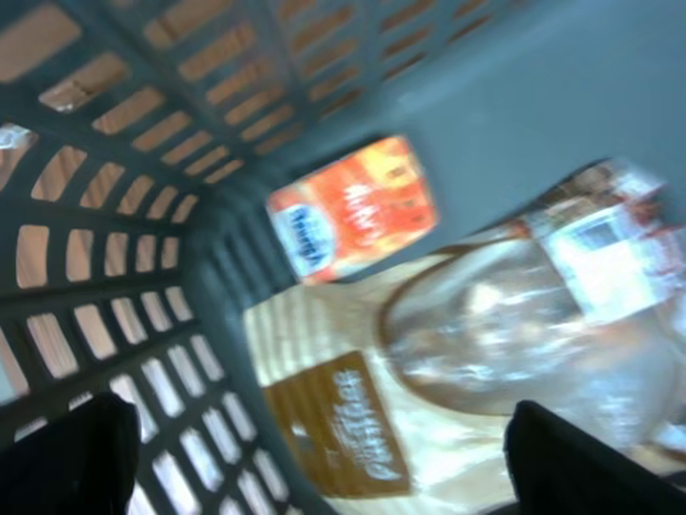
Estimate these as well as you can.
From the lens, point x=280, y=306 is about 26.0 cm away.
Along the camera's viewing axis, point x=489, y=438 is 21.3 cm out.
Seen from the camera, point x=413, y=369 lies at a depth of 22.5 cm.
Point x=390, y=452 has a depth from the camera of 22.1 cm.
The estimated distance from point x=280, y=306 to point x=489, y=438 is 12.4 cm.
The direct distance between point x=390, y=452 and point x=232, y=418 works out to 8.1 cm.
Going straight from point x=413, y=369 to point x=680, y=322 covers 12.5 cm.
